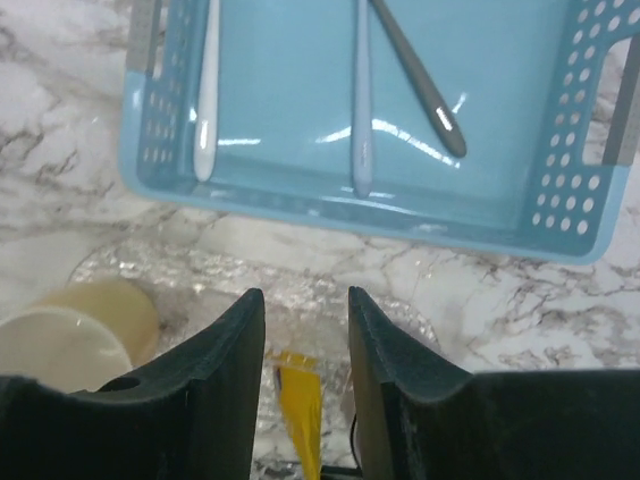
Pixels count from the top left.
Is it the case that the point at <288, 259> is closer to the camera than the point at <51, 329>? -> no
Tell me the distance from the viewpoint to the thin grey brush at <411, 51>. -> 31.5cm from the camera.
Distance from the thin grey brush at <411, 51> to the thin pale blue brush at <360, 81>? -> Looks like 4.2cm.
Let me know the depth of the thin pale blue brush at <360, 81>. -> Around 31.8cm.
Say the depth of the point at <171, 219>. -> I'd say 32.5cm.
